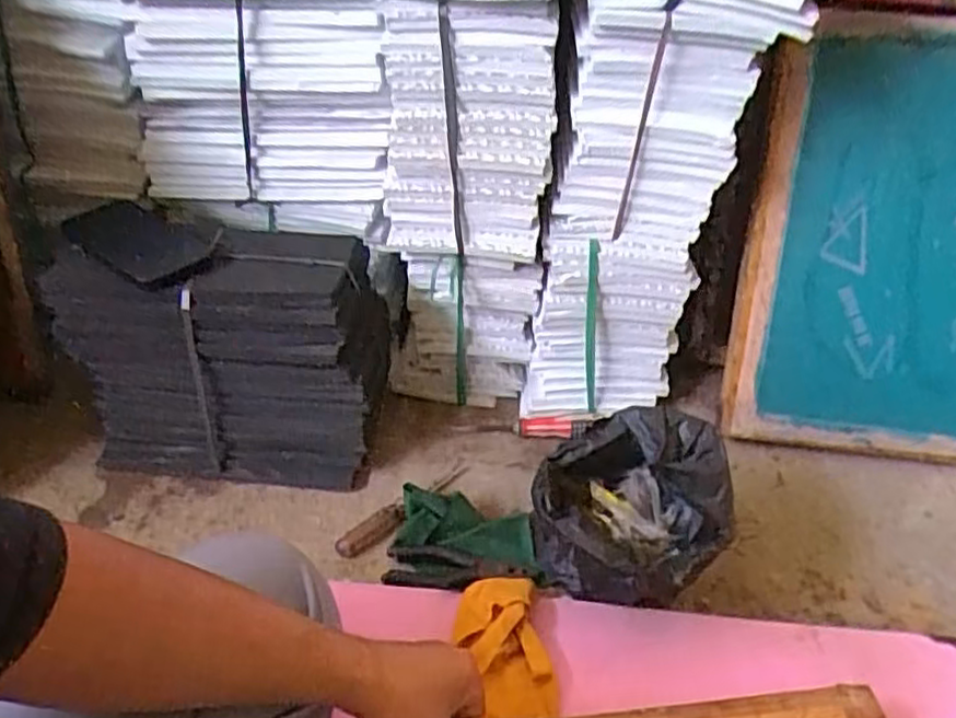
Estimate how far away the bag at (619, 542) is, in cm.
73.2
